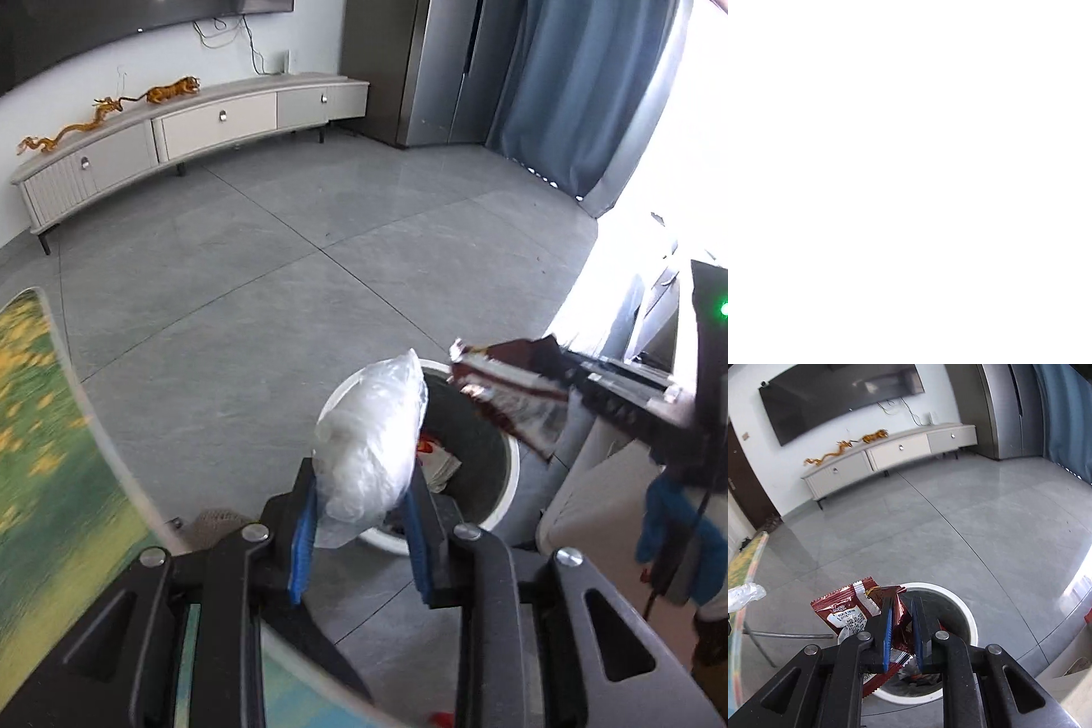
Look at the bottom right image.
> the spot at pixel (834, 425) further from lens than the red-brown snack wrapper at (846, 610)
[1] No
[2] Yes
2
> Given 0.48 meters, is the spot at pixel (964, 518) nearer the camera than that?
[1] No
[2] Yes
1
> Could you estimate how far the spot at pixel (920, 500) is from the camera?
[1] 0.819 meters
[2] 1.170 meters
2
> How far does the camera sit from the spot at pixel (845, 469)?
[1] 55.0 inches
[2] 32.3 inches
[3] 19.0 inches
1
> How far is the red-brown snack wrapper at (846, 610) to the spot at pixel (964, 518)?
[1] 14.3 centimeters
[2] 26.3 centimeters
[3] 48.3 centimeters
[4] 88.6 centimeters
4
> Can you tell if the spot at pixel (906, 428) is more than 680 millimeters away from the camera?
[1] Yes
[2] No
1
